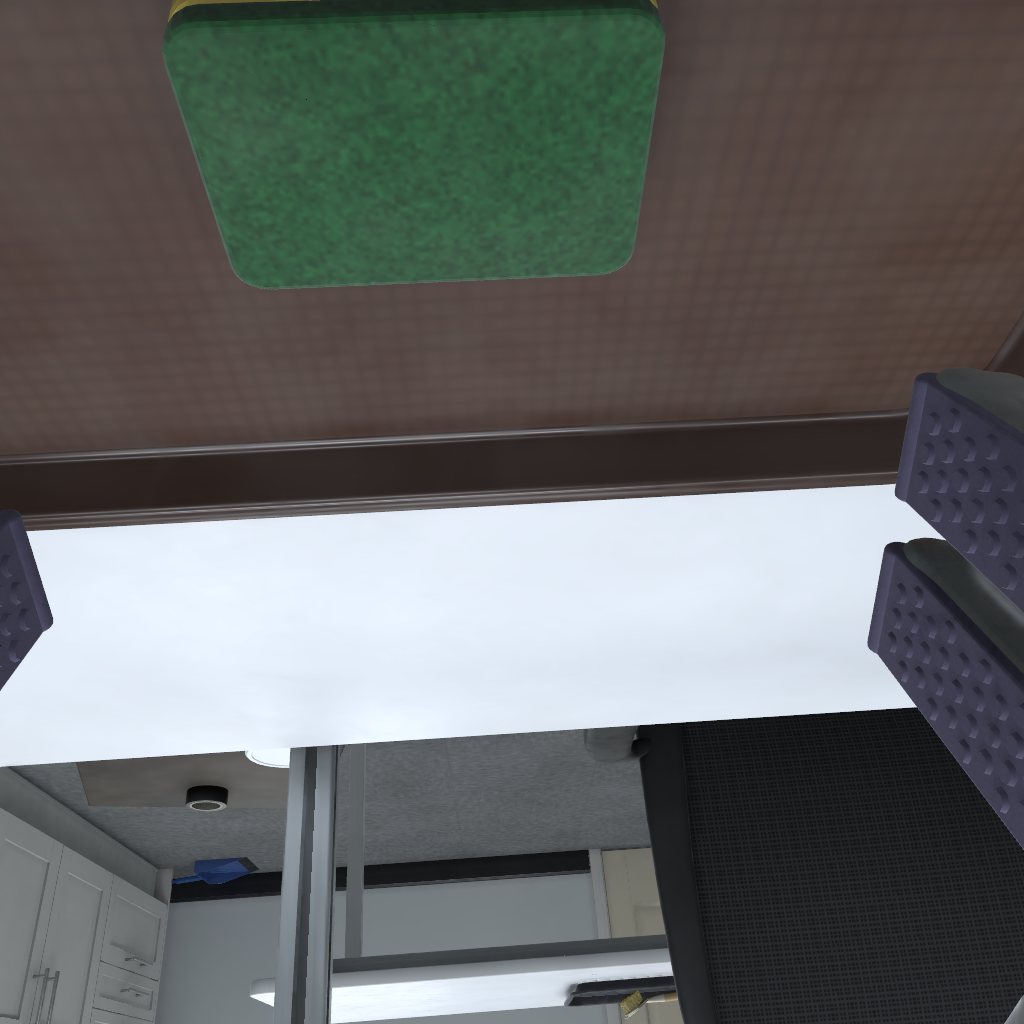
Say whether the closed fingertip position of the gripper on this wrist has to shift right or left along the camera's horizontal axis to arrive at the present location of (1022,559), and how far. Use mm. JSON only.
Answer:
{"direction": "right", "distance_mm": 63}

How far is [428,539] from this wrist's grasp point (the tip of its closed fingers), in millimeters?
256

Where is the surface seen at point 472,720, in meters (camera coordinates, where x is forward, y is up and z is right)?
(0.568, -0.130, -0.025)

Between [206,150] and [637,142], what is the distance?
88 millimetres

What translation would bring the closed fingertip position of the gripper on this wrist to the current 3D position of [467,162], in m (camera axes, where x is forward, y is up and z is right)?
(0.062, 0.077, -0.004)

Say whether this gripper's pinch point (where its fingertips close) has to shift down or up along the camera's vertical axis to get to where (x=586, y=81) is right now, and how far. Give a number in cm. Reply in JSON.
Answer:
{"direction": "up", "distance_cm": 8.8}

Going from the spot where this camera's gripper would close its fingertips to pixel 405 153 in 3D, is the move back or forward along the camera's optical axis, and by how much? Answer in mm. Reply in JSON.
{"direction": "forward", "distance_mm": 59}

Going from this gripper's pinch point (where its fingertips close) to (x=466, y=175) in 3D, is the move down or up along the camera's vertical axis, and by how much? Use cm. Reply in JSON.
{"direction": "up", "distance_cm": 7.6}

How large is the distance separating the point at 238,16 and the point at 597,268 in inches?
3.68

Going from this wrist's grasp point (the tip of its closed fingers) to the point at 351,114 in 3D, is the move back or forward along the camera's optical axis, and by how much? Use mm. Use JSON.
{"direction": "forward", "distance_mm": 51}

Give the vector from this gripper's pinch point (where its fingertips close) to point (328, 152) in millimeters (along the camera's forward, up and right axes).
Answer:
(57, 78, -32)

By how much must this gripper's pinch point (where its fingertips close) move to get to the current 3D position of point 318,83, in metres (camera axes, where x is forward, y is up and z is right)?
(0.045, 0.086, -0.031)

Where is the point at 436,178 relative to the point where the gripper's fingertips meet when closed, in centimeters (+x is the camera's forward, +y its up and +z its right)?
(6.4, 7.5, -1.0)

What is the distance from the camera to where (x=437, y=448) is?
322 mm

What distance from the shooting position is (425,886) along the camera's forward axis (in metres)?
4.106

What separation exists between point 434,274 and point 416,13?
0.201 feet

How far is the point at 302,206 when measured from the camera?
198 mm

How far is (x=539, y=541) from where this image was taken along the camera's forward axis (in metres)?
0.392

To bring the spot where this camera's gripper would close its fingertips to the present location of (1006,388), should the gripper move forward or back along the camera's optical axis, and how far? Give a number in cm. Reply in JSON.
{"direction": "back", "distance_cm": 1.8}

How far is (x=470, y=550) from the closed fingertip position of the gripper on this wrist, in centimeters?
26.5
